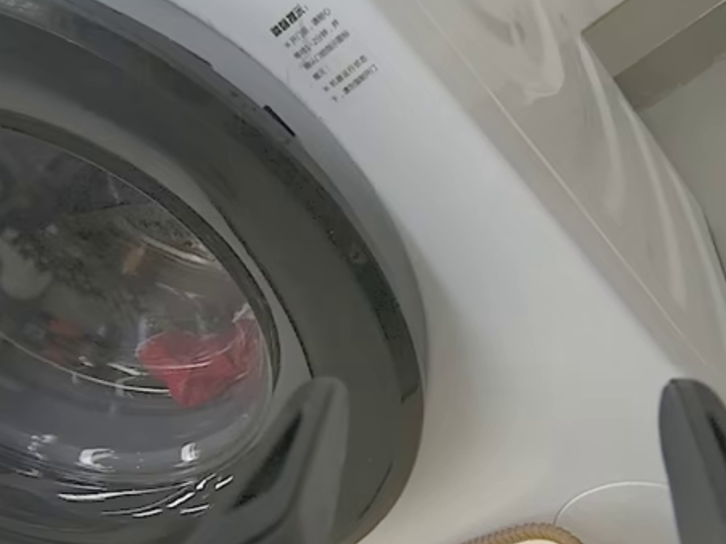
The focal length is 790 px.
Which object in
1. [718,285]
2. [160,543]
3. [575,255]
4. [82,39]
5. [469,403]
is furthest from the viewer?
[718,285]

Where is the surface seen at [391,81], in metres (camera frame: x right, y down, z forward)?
(0.014, -0.095, 0.406)

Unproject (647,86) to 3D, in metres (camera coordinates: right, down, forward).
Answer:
(0.449, -0.297, 1.232)

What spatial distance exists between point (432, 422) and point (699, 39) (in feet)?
2.976

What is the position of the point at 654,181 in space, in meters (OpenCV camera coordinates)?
(0.289, -0.092, 0.770)

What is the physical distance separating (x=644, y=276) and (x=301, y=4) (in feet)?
0.961

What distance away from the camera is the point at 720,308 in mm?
700

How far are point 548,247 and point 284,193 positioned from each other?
15.2cm

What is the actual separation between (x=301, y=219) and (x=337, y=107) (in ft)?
0.206

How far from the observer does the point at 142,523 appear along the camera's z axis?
621 mm

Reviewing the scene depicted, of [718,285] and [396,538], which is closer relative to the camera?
[396,538]

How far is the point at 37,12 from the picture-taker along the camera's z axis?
36.9 centimetres

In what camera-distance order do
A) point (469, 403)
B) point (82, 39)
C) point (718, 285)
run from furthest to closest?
point (718, 285) → point (469, 403) → point (82, 39)

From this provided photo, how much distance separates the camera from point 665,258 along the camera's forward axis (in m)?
0.616

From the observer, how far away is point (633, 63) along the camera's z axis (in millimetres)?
1221

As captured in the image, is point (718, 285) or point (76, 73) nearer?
point (76, 73)

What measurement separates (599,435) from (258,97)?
0.316 metres

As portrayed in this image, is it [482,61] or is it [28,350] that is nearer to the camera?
[482,61]

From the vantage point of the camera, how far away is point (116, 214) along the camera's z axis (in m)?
0.570

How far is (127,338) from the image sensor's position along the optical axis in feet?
2.200

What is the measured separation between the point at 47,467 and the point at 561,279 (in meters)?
0.433

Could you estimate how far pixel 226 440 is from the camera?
60.3cm

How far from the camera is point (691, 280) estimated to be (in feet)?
2.161
